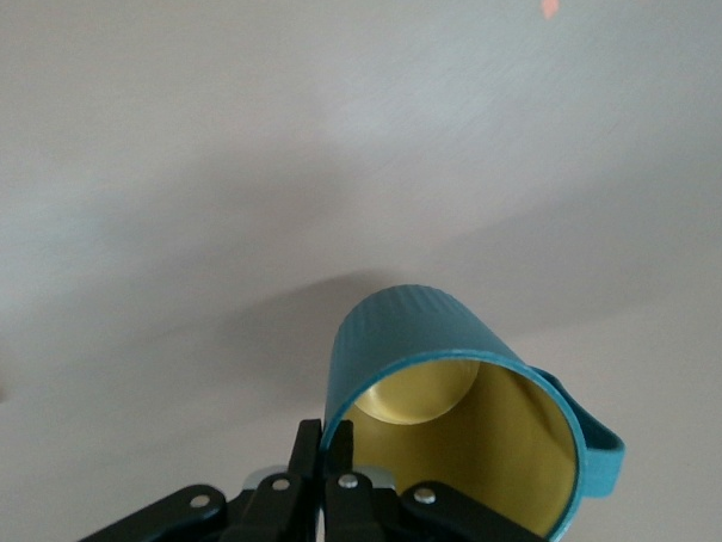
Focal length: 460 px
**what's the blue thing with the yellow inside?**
It's a mug with a handle on its side.

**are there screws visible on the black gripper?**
Yes, several silver ones.

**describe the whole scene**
A mug, blue outside and yellow inside, lies on its side on a plain pale surface with its open end toward the camera. Black gripper fingers reach in from the bottom edge, right at the mug's rim. Soft shadows fall across the surface, and a small bit of something pinkish-orange shows at the top edge.

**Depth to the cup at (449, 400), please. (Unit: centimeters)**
23 cm from the camera.

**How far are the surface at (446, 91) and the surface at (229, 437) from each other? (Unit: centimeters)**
Best guess: 27 cm.

